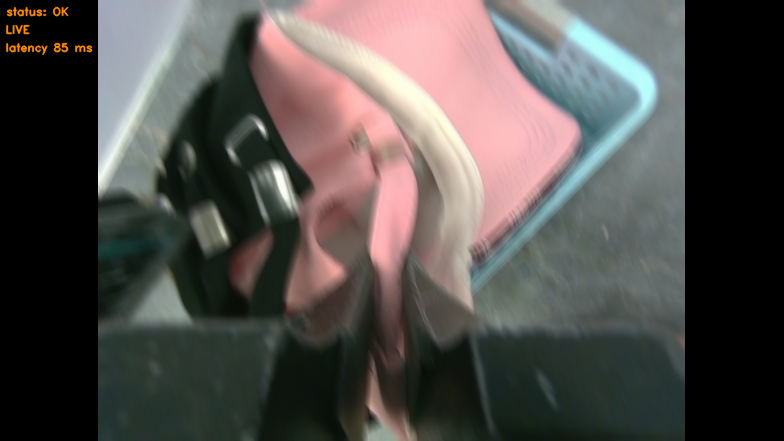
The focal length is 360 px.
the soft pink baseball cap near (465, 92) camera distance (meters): 0.24
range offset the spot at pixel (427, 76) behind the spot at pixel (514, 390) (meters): 0.20
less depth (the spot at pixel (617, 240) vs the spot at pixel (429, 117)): spot at pixel (429, 117)
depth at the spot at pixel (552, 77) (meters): 0.25
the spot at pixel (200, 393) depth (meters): 0.03
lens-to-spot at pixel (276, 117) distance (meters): 0.17
